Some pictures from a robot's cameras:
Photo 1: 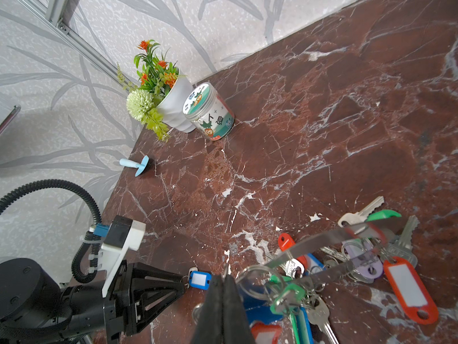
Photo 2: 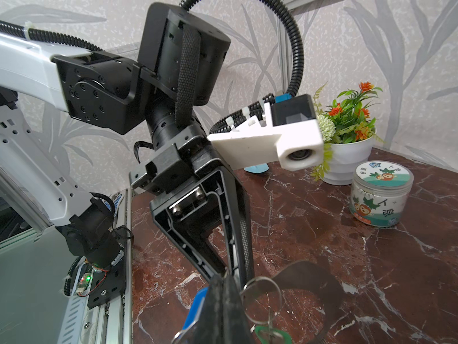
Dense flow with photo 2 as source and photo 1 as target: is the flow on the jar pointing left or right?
left
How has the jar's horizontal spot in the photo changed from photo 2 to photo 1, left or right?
left
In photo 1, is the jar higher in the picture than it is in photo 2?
yes
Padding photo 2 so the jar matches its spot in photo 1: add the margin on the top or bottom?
bottom
